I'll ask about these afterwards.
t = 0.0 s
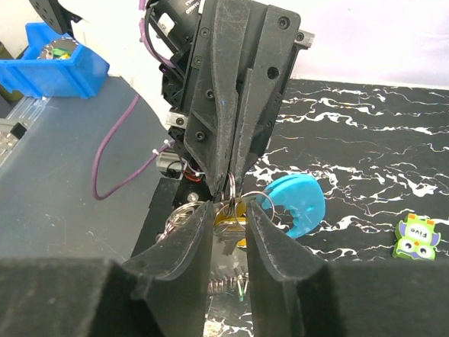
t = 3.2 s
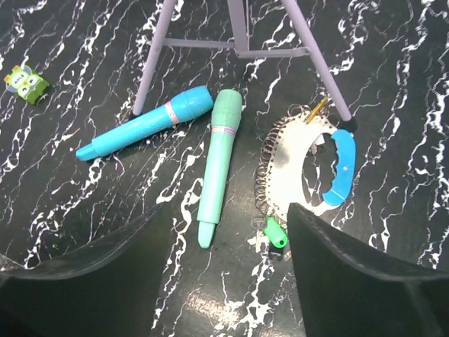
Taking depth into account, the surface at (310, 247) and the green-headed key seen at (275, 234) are 315 mm apart.
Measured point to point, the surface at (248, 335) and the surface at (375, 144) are 328 mm apart.
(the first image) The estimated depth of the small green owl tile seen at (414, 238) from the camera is 414 mm.
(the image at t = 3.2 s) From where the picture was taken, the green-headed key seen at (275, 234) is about 421 mm away.
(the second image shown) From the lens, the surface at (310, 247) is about 115 mm away.
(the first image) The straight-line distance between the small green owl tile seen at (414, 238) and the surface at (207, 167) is 378 mm.
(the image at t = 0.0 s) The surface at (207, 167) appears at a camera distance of 183 mm.
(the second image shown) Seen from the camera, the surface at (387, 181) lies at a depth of 423 mm.
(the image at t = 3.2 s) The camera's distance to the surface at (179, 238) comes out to 445 mm.
